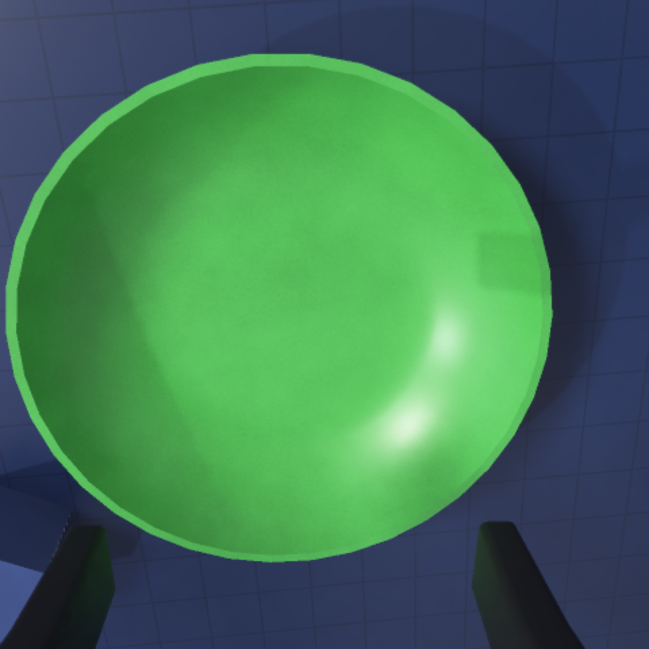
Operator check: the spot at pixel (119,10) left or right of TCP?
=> Left.
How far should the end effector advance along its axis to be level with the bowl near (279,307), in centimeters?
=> Around 11 cm.
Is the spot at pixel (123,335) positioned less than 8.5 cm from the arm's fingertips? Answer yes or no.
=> No.
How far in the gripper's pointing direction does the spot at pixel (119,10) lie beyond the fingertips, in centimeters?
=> Around 12 cm.
